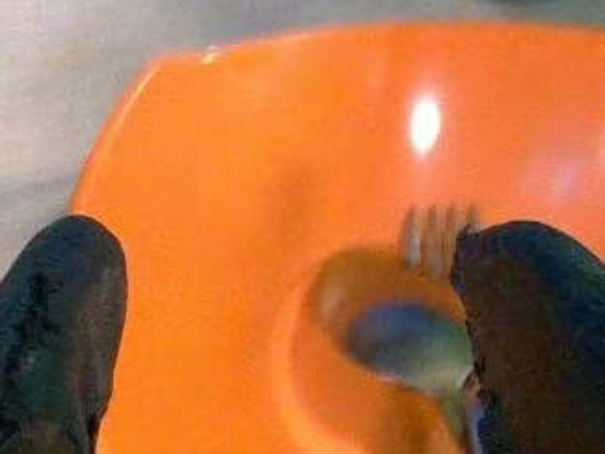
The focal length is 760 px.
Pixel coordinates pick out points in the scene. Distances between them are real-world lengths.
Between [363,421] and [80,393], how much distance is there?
0.14 meters

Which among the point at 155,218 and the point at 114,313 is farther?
the point at 155,218

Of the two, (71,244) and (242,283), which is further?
(242,283)

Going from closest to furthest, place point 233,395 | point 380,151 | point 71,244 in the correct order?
1. point 71,244
2. point 233,395
3. point 380,151

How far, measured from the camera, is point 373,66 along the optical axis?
0.23 metres

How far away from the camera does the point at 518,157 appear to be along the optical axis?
0.23m

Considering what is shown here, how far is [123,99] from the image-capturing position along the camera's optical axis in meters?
0.20

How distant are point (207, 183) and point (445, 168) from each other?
7.3 centimetres

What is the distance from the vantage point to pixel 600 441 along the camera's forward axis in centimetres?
6.9

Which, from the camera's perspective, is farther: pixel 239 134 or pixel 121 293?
pixel 239 134

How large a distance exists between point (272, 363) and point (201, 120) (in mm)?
71

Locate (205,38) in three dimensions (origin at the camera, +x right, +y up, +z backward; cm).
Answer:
(-4.1, 8.0, -31.5)

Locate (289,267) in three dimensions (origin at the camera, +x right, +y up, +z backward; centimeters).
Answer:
(-0.4, -1.2, -22.7)

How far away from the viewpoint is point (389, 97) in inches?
9.04

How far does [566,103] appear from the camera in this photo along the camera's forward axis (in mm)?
223

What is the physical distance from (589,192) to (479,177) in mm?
31

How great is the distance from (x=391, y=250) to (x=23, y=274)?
0.537ft

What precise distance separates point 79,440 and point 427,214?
175mm

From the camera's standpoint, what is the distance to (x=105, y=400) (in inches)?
3.42

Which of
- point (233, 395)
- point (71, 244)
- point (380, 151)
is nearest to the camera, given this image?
point (71, 244)

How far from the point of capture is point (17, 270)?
0.08 meters

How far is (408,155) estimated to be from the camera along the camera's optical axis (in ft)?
0.77

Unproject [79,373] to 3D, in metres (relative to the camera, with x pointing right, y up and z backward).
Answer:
(-0.022, -0.015, -0.074)
